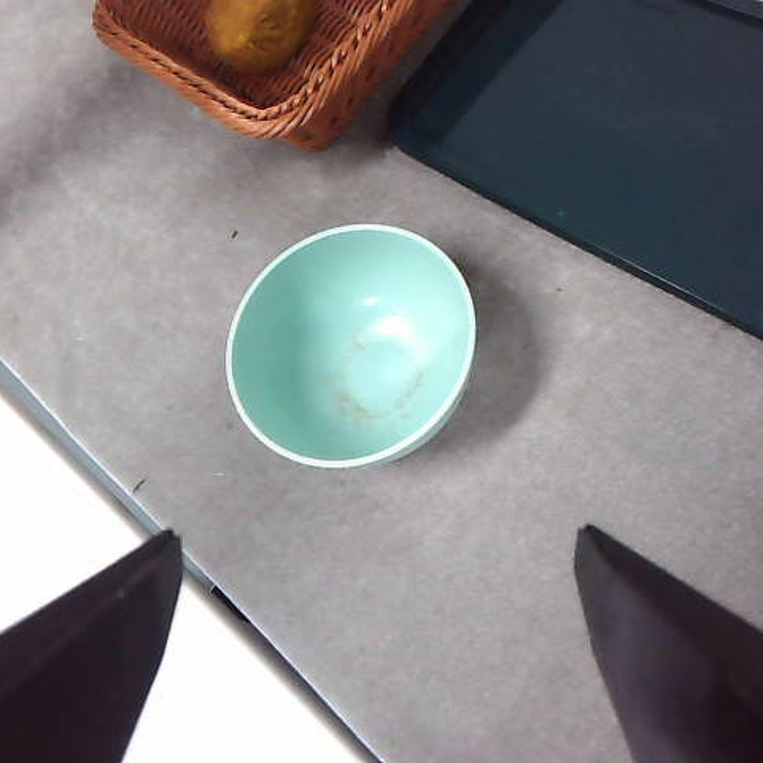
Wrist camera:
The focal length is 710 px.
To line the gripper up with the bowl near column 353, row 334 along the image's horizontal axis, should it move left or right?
left
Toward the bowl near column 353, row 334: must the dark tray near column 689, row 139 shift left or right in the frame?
left
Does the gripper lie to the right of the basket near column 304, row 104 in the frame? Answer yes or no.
yes
